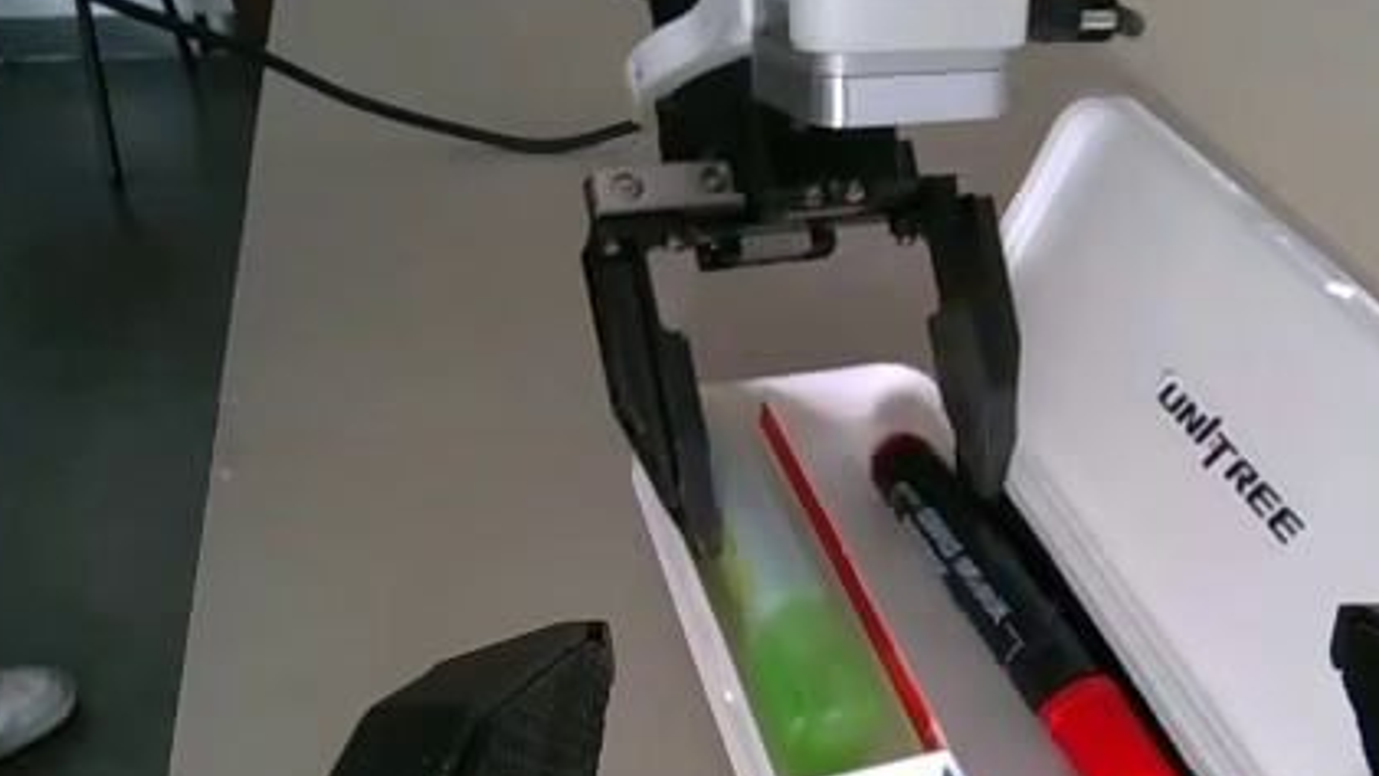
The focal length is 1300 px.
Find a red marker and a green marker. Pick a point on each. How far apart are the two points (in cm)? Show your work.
Red marker: at (1036, 643), depth ≈ 29.2 cm
Green marker: at (810, 676), depth ≈ 27.5 cm
Difference across the image ≈ 5.0 cm
Depth difference = 29.2 - 27.5 = 1.7 cm
Total distance = √(difference across the image² + depth difference²) = √(5.0² + 1.7²) = 5.3 cm
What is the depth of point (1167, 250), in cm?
29.9
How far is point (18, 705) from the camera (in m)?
1.210
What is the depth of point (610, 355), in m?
0.292
